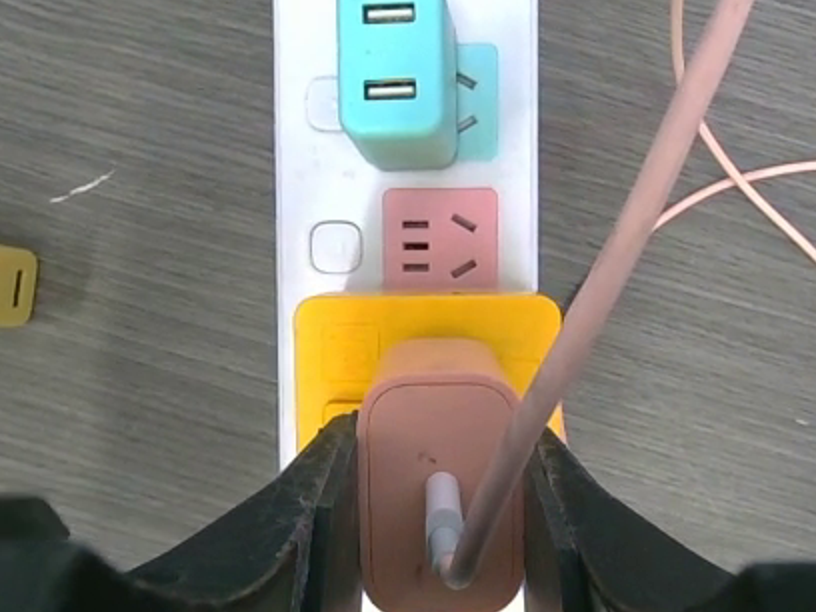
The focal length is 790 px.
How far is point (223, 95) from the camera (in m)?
0.26
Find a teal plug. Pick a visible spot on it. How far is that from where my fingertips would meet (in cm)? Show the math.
Where the fingertips would meet: pixel (448, 441), depth ≈ 14.9 cm
Teal plug: pixel (395, 37), depth ≈ 18.3 cm
Ahead = object depth − fingertip depth = 18.3 − 14.9 = 3.4 cm
Right of the fingertips ≈ -1.3 cm
Down from the fingertips ≈ -9.1 cm
Total distance = √(ahead² + right² + down²) = √(3.4² + (-1.3)² + (-9.1)²) = 9.8 cm
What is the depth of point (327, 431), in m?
0.14
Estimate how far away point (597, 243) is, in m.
0.26
